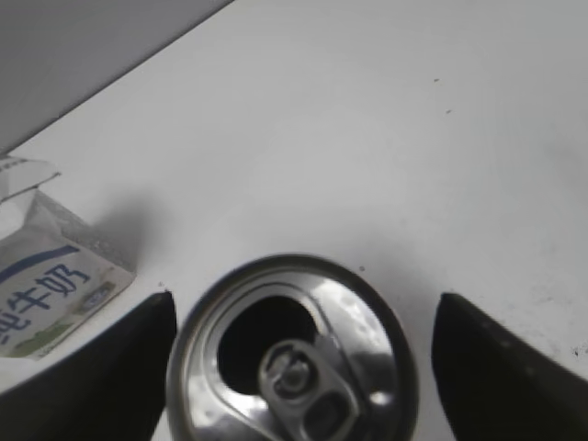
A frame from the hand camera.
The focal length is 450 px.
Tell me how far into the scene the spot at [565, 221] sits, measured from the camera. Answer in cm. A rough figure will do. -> Somewhere near 25 cm.
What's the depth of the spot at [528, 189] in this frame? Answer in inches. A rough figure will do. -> The depth is 10 in.
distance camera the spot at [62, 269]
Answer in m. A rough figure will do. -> That's 0.19 m.
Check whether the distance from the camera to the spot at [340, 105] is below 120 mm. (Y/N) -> N
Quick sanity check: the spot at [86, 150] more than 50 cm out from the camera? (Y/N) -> N
